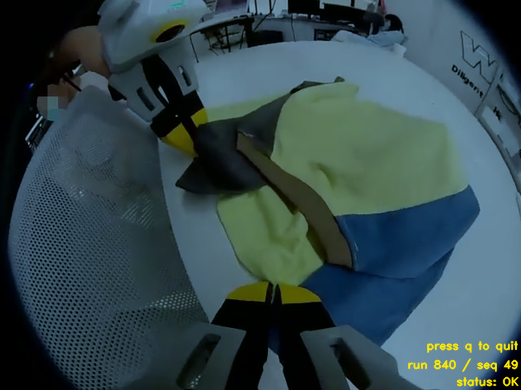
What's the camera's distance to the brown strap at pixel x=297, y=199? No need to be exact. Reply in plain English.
The distance from the camera to the brown strap at pixel x=297, y=199 comes out to 14 centimeters.

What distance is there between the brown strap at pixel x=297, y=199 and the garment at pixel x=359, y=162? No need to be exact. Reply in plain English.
The estimated distance from the garment at pixel x=359, y=162 to the brown strap at pixel x=297, y=199 is 8 centimeters.

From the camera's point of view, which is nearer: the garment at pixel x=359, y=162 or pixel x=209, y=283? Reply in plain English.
Between the garment at pixel x=359, y=162 and pixel x=209, y=283, the lens is nearest to pixel x=209, y=283.

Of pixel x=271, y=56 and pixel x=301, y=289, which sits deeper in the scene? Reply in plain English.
Seen from the camera, of pixel x=271, y=56 and pixel x=301, y=289 the further one is pixel x=271, y=56.

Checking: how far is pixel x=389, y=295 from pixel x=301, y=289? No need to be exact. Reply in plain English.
The estimated distance from pixel x=301, y=289 to pixel x=389, y=295 is 8 centimeters.

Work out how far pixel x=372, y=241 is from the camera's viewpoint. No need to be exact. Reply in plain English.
Measured from the camera, pixel x=372, y=241 is 11 centimeters away.

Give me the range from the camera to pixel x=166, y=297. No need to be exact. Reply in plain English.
The distance from the camera to pixel x=166, y=297 comes out to 12 centimeters.

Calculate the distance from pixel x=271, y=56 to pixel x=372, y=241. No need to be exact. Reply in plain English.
The straight-line distance between pixel x=271, y=56 and pixel x=372, y=241 is 45 centimeters.

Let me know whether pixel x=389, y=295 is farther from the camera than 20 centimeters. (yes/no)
No

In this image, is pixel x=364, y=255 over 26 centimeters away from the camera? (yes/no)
No

